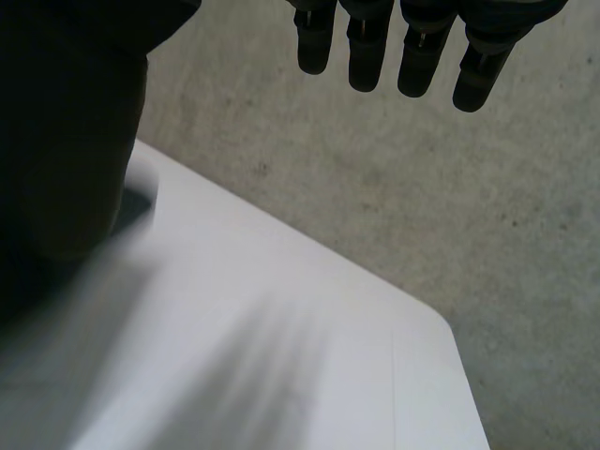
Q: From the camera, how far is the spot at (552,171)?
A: 596 mm.
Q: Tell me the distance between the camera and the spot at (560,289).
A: 652 mm.
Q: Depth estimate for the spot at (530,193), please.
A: 613 mm.
